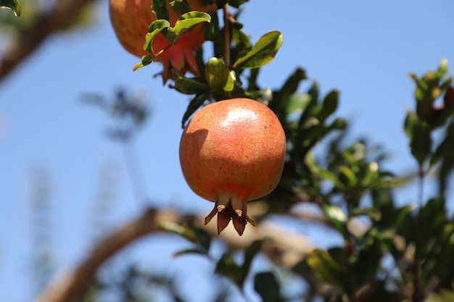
Q: distance between the sunlit leaf @ (261, 51) and the ripe pomegranate fruit @ (232, 156)? (Unit: inches) A rough figure will do. Reply in plain English.

Around 5 inches.

The spot at (432, 85) or the ripe pomegranate fruit @ (232, 156): which one is farther away from the camera? Reply in plain English.

The spot at (432, 85) lies farther out.

What's the camera's distance to the sunlit leaf @ (261, 51)? (Unit: inches) A rough figure will do. Reply in plain English.

Its depth is about 26 inches.

In terms of distance from the camera, does the spot at (433, 83) exceed the spot at (267, 171)?

Yep

